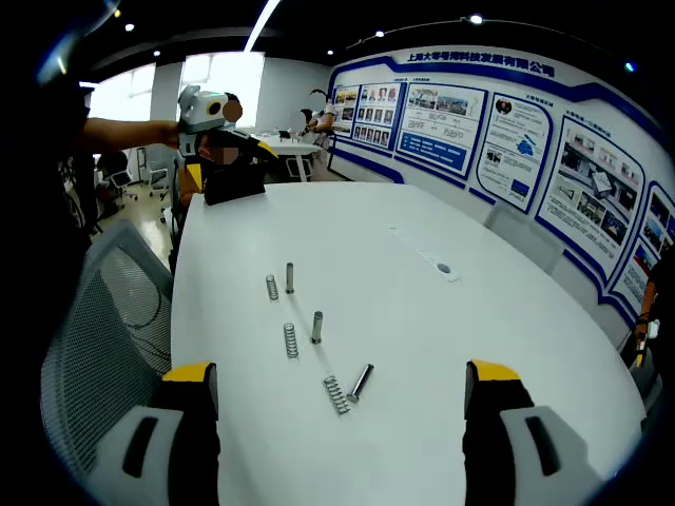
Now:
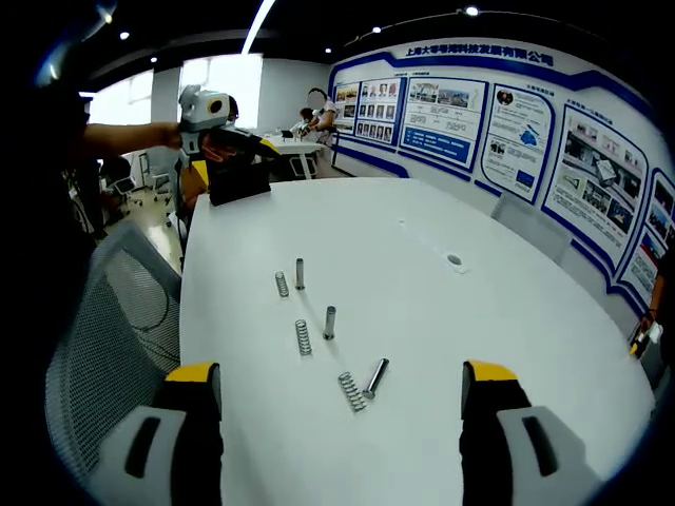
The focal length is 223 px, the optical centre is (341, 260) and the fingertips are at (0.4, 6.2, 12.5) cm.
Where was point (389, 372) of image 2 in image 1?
[374, 377]
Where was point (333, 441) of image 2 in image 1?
[319, 442]
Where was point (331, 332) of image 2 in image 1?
[318, 336]
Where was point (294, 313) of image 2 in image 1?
[283, 316]
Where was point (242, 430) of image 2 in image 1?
[233, 430]
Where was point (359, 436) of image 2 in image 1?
[345, 438]
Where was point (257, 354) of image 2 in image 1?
[247, 356]
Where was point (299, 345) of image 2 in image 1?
[286, 348]
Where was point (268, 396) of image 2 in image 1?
[257, 397]
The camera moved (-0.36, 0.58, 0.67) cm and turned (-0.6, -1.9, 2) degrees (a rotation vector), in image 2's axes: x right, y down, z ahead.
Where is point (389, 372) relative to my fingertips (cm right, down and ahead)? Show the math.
Same point in image 1: (374, 377)
Lens distortion: too large to triangulate
Depth ≈ 26.1 cm
Right of the camera ≈ 6.4 cm
Down from the camera ≈ 14.6 cm
From the fingertips = (right, down, depth) − fingertips = (6.4, 14.6, 26.1) − (0.4, 6.2, 12.5) = (6.0, 8.4, 13.6) cm
Between the fingers? no
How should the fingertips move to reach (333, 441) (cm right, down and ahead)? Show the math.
Same point in image 1: (319, 442)
Lens distortion: too large to triangulate
Depth ≈ 18.1 cm
Right of the camera ≈ -0.8 cm
Down from the camera ≈ 19.3 cm
From the fingertips = (right, down, depth) − fingertips = (-0.8, 19.3, 18.1) − (0.4, 6.2, 12.5) = (-1.2, 13.1, 5.6) cm
Between the fingers? no
